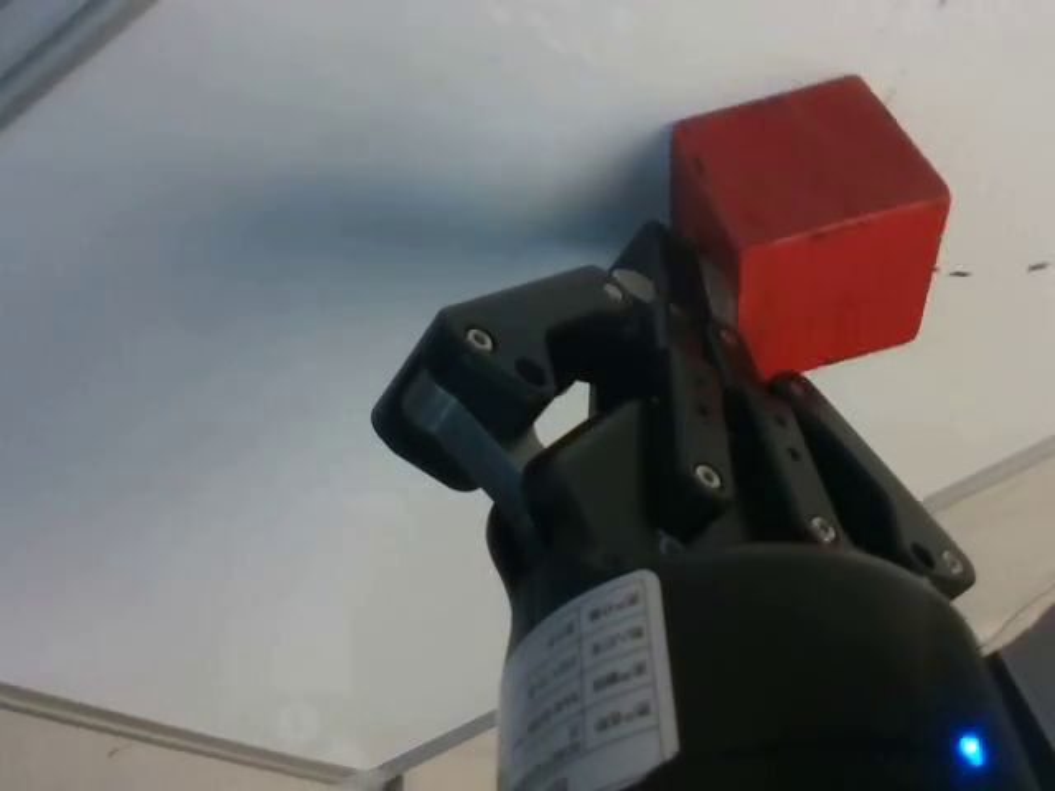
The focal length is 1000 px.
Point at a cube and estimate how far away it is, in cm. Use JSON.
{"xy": [810, 215], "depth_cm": 22.1}
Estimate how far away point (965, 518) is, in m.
0.489
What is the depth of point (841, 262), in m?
0.224
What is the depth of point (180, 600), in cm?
37.3
